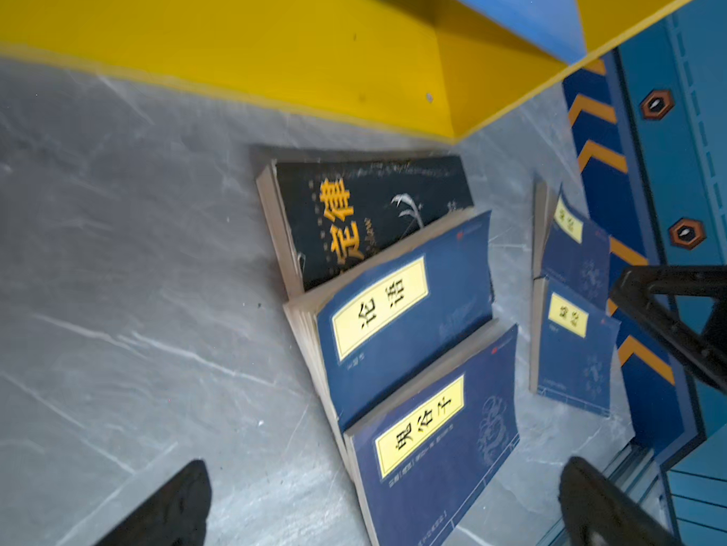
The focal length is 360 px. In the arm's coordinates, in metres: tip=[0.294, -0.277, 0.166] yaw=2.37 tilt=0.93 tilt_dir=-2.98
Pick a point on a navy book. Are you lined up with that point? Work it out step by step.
Navy book: at (575, 329)
Where the gripper would land if lowered straight down: (221, 420)
Error right in the picture: about 0.423 m
Error up in the picture: about 0.071 m
Picture right, in the arm's axes = (cos(yaw), sin(yaw)) = (cos(2.37), sin(2.37)) = (-0.717, 0.697)
Picture up, in the arm's axes = (-sin(yaw), cos(yaw)) = (-0.697, -0.717)
Move = error right * picture right + error up * picture up = 0.423 * (-0.717, 0.697) + 0.071 * (-0.697, -0.717) = (-0.353, 0.244) m
New position = tip + move = (0.294, -0.277) + (-0.353, 0.244) = (-0.059, -0.033) m
Length of the move = sqrt((-0.353)^2 + 0.244^2) = 0.429 m
Lined up (within 0.02 m)? 0.429 >= 0.02, so no
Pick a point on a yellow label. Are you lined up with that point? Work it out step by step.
Yellow label: at (398, 291)
Where the gripper would land if lowered straight down: (221, 420)
Error right in the picture: about 0.104 m
Error up in the picture: about 0.078 m
Picture right, in the arm's axes = (cos(yaw), sin(yaw)) = (cos(2.37), sin(2.37)) = (-0.717, 0.697)
Picture up, in the arm's axes = (-sin(yaw), cos(yaw)) = (-0.697, -0.717)
Move = error right * picture right + error up * picture up = 0.104 * (-0.717, 0.697) + 0.078 * (-0.697, -0.717) = (-0.129, 0.017) m
New position = tip + move = (0.294, -0.277) + (-0.129, 0.017) = (0.165, -0.260) m
Length of the move = sqrt((-0.129)^2 + 0.017^2) = 0.130 m
Lined up (within 0.02 m)? 0.130 >= 0.02, so no
